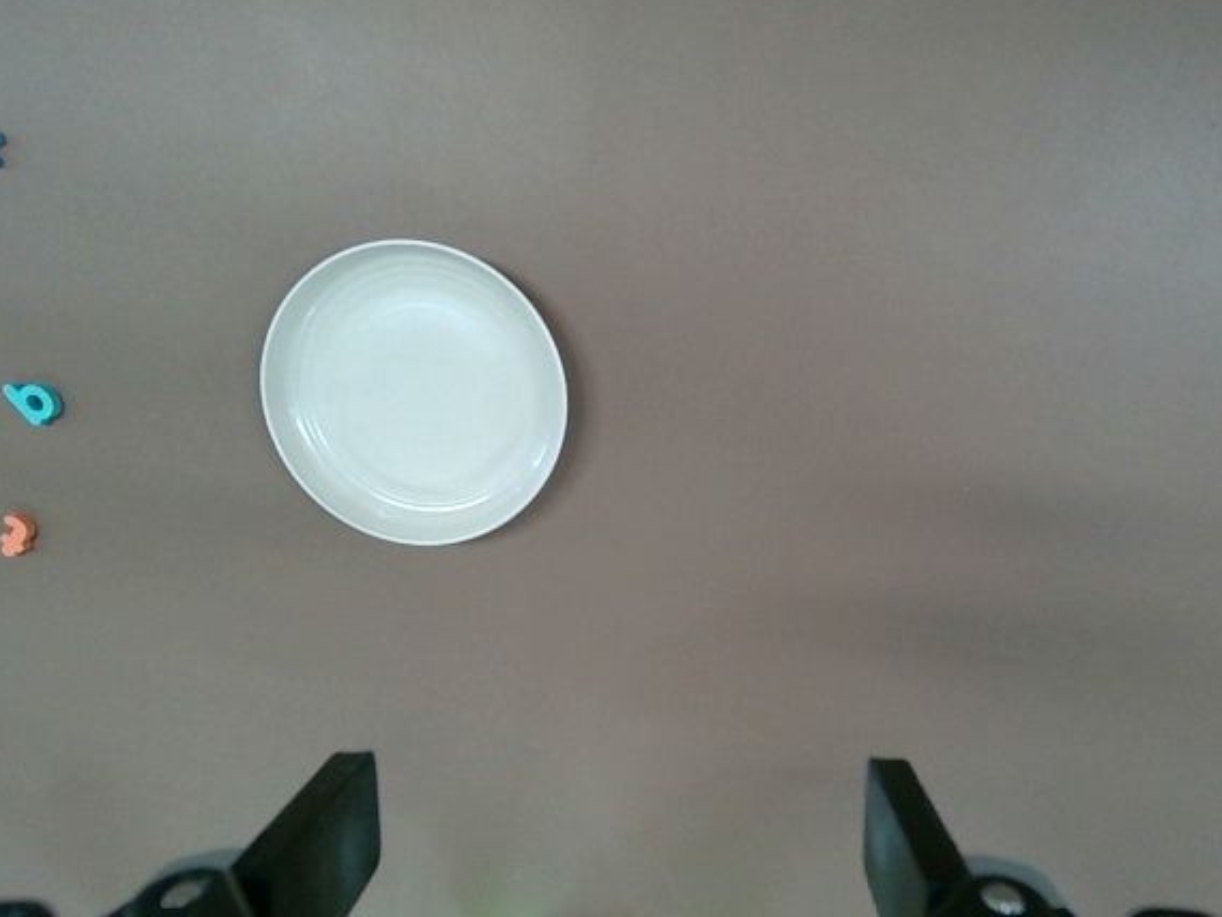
| the plate at (413, 394) width across | 19.8 cm. |
